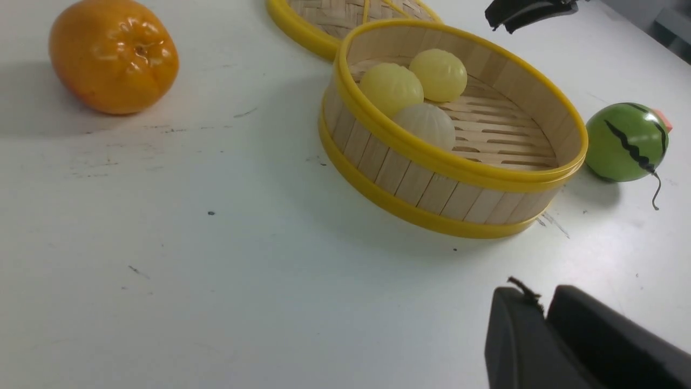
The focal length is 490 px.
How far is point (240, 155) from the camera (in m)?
0.369
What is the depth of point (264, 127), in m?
0.401
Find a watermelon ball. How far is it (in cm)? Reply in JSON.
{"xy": [627, 128], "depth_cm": 45.0}
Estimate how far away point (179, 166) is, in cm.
34.3
